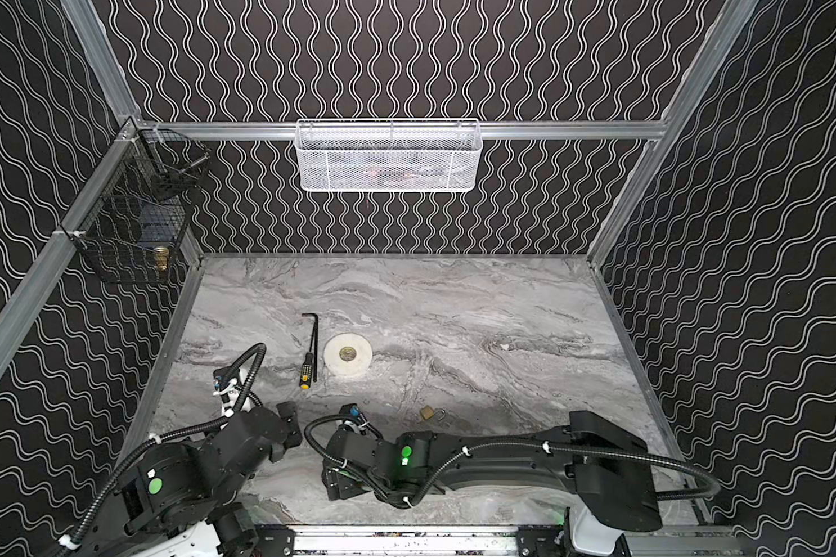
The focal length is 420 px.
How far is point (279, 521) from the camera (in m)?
0.80
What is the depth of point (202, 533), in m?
0.64
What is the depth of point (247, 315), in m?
1.10
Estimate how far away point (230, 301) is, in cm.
113.1
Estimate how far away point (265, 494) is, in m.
0.82
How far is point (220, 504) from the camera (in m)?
0.51
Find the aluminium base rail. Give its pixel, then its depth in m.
(336, 549), 0.771 m
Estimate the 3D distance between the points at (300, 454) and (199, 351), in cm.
36.9
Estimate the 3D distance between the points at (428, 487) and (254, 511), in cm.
44.3
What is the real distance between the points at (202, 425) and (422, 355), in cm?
60.6
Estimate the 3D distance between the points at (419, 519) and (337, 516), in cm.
15.6
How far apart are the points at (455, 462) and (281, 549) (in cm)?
43.2
